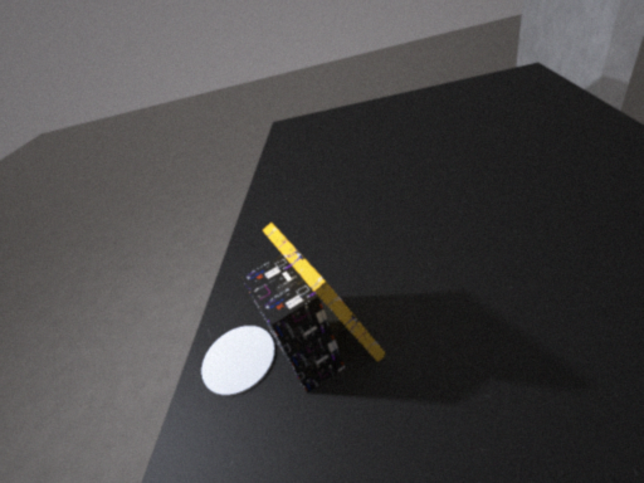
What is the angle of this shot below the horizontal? 39°.
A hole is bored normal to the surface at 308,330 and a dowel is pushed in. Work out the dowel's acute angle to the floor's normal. 90°.
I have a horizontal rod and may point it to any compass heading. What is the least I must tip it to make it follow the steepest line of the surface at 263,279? 0°.
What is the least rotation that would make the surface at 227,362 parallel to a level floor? 0°.
